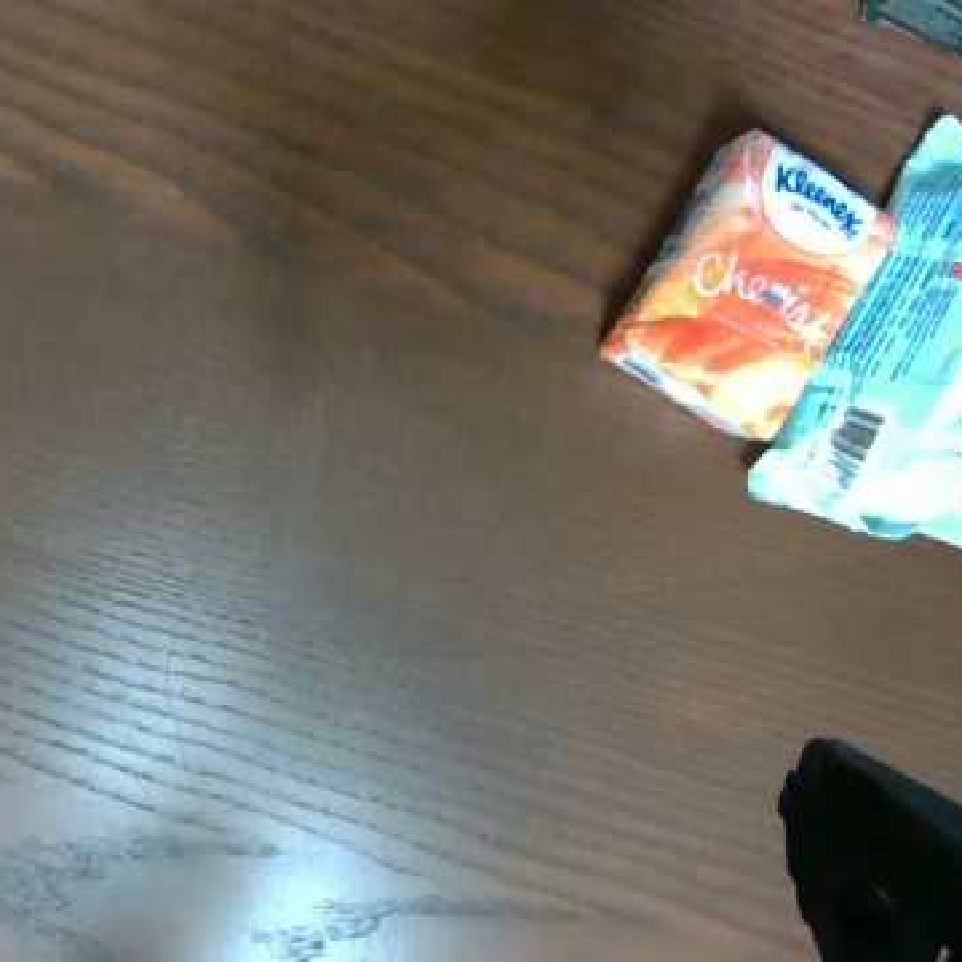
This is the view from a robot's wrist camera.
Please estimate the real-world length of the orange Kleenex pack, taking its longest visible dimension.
2.9 inches

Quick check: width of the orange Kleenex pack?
2.1 inches

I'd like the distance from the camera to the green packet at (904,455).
9.8 inches

